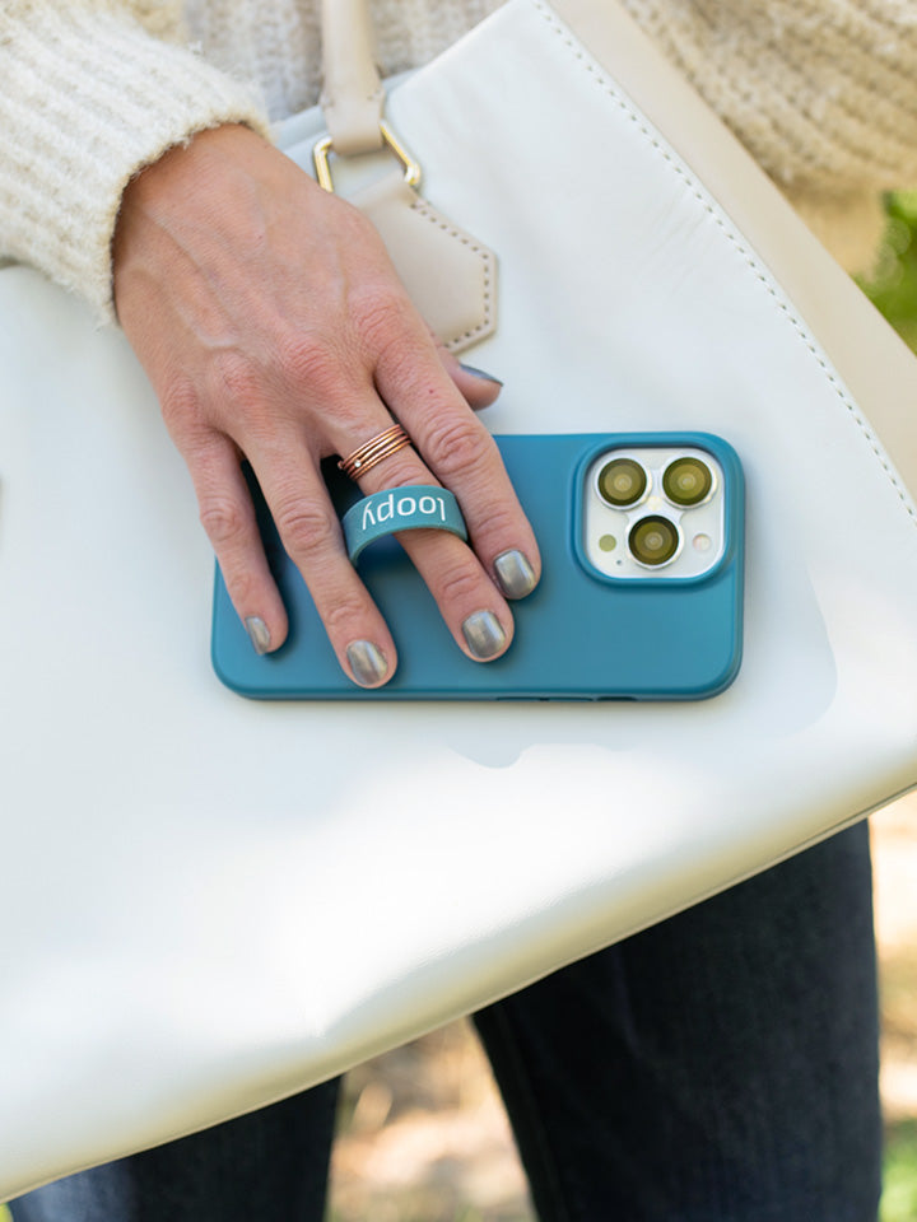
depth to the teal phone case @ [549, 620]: 477 mm
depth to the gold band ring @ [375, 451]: 472 mm
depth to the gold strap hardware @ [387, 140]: 521 mm
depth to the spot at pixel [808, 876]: 574 mm
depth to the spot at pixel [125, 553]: 512 mm
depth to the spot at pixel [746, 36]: 514 mm
